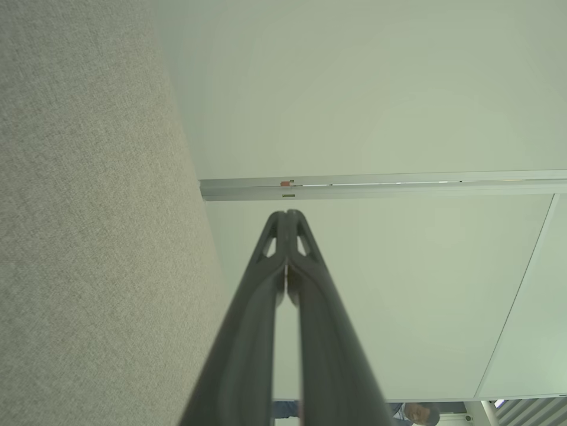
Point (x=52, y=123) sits 6.5 in from the camera.
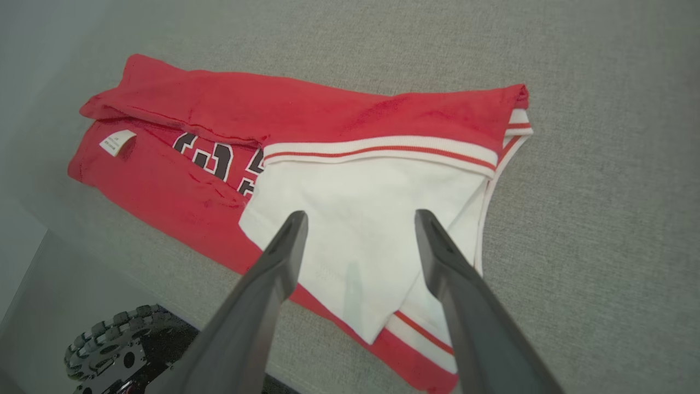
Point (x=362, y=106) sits 8.0 in from the camera.
